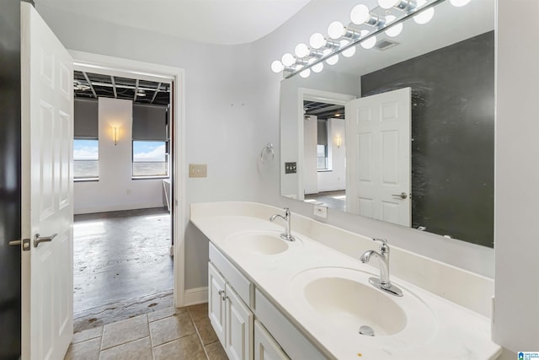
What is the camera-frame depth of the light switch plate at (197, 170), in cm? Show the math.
Edges: (188, 170), (207, 170)
True size across the view: about 17.1 cm
Size in pixels = 207 - 188 = 19 px
Focal length: about 250 px
Depth = focal length * true size / size in pixels = 250 * 17.1 / 19 = 225.0 cm
